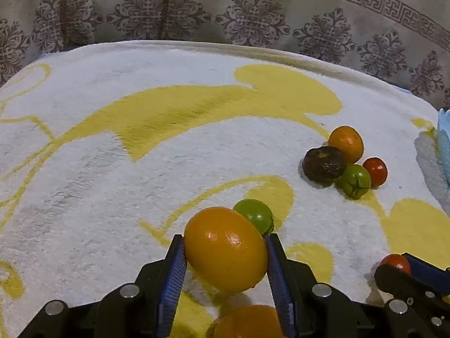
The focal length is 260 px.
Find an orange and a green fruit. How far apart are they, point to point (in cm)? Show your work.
Orange: pixel (224, 247), depth ≈ 10.5 cm
Green fruit: pixel (253, 209), depth ≈ 16.5 cm
Gap across the image ≈ 2.0 cm
Depth gap = 16.5 - 10.5 = 6.0 cm
Total distance = sqrt(gap across the image^2 + depth gap^2) = sqrt(2.0^2 + 6.0^2) = 6.3 cm
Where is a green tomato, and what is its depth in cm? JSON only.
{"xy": [356, 181], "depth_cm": 20.5}
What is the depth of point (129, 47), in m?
0.335
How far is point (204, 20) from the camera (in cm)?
39.3
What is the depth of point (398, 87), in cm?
50.6
